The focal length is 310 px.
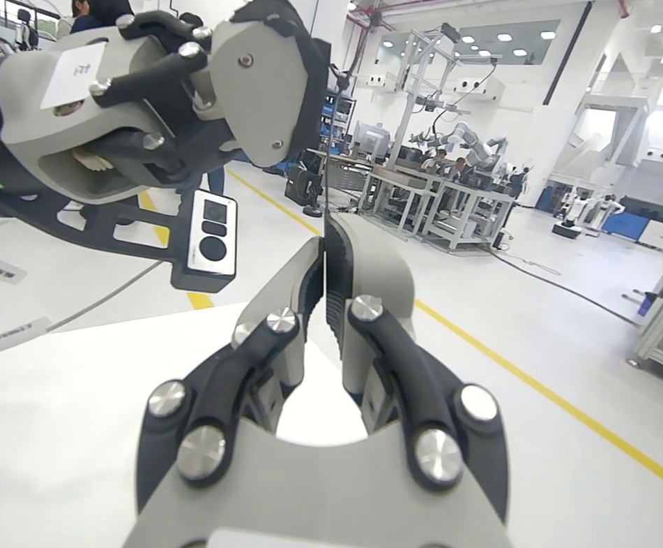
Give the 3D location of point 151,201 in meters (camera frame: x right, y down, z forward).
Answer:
(-1.741, -0.712, 2.870)

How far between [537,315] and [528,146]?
496.2cm

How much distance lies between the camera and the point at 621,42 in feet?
17.378

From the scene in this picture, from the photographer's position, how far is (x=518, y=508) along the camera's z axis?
1237mm

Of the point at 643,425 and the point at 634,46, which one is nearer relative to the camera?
the point at 643,425

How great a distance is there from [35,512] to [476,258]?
4.269 meters

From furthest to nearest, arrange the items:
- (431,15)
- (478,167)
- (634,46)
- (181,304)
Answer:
(431,15) → (634,46) → (478,167) → (181,304)

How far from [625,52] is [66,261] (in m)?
8.946

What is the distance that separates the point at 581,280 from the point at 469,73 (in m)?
4.990

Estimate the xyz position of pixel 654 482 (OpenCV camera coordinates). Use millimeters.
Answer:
(1405, 886, 1513)

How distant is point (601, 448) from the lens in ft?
5.321

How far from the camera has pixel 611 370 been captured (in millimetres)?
2345

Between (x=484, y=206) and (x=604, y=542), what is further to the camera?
(x=484, y=206)

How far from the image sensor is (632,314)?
3.568 meters

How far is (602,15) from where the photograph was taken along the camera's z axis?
5.086m

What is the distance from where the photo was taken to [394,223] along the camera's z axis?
4379mm

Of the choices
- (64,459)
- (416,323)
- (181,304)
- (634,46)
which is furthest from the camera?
(634,46)

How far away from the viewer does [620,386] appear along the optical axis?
2173 mm

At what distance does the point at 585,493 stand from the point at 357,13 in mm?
8761

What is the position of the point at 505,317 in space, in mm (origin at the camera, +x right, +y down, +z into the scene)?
(1424, 332, 2653)

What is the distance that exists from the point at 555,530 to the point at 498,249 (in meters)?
4.044

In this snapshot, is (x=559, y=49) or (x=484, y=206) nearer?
(x=484, y=206)

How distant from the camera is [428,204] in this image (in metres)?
4.368
